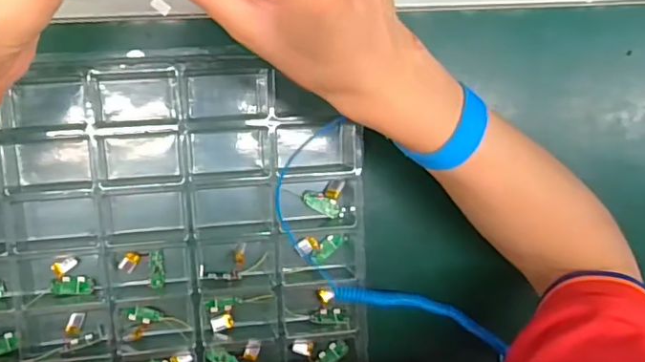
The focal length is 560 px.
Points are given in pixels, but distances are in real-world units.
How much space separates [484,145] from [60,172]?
271mm

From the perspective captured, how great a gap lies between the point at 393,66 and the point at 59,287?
25.7 centimetres

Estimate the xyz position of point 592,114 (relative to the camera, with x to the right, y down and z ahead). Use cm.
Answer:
(19.7, -4.9, 45.1)

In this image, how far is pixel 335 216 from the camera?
400 mm

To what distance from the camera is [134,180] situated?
368 millimetres

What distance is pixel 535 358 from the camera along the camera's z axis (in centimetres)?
33.4

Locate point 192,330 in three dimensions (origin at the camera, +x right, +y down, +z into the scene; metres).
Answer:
(-0.091, 0.104, 0.376)

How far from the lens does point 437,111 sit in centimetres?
30.5

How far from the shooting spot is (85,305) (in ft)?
1.19

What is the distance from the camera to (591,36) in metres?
0.44

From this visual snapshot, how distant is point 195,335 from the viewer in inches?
14.66

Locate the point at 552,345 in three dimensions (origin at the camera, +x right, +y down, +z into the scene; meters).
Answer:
(0.126, 0.092, 0.329)

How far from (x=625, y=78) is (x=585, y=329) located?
21.1 cm

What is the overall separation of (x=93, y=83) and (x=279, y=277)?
17.8 cm

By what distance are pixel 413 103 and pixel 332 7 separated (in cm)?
8.1

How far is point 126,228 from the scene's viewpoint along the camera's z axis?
36.8cm

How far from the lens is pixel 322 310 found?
16.10 inches
